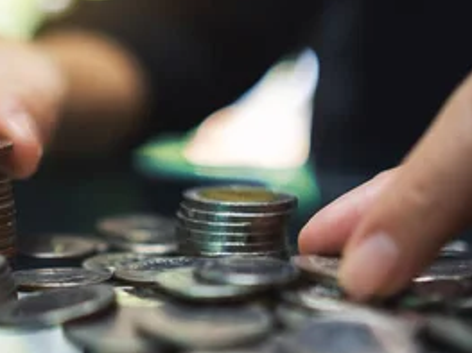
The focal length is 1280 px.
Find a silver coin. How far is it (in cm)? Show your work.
Location: (207, 325)
Opposite edges: (139, 325), (273, 325)
Size in the image = 273 - 139 = 134 px
Physical size ≈ 2.4 cm
Depth = focal length * physical size / size in the image = 1280 * 2.4 / 134 = 22.9 cm
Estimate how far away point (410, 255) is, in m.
0.233
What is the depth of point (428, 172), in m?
0.229
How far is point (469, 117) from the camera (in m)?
0.227
